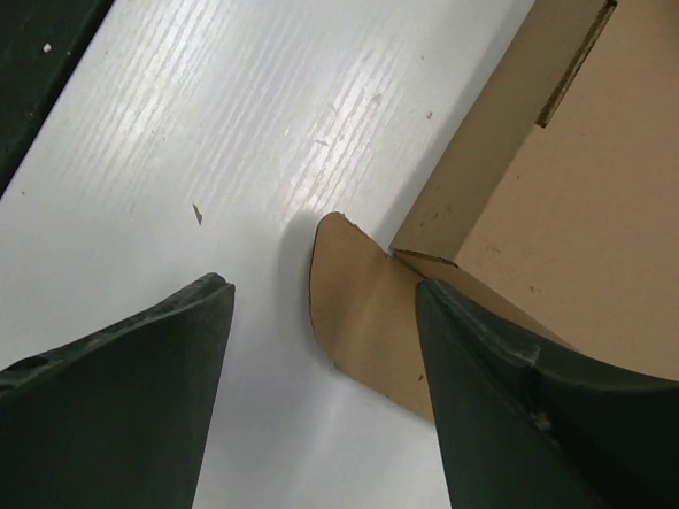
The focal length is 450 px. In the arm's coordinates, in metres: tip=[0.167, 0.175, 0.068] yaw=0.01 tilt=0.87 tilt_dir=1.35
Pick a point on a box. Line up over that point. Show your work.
Box: at (555, 209)
Where the gripper would land: (288, 266)
Error right in the image ≈ 0.090 m
Error up in the image ≈ 0.026 m
Image right, in the arm's axes = (cos(yaw), sin(yaw)) = (cos(0.01), sin(0.01)) = (1.000, 0.010)
Image up, in the arm's axes = (-sin(yaw), cos(yaw)) = (-0.010, 1.000)
Move = error right × image right + error up × image up = 0.090 × (1.000, 0.010) + 0.026 × (-0.010, 1.000) = (0.090, 0.027) m
Goal = tip + move = (0.167, 0.175) + (0.090, 0.027) = (0.257, 0.202) m
Length of the move = √(0.090² + 0.027²) = 0.094 m
Lined up before the move (within 0.02 m)? 0.094 ≥ 0.02, so no
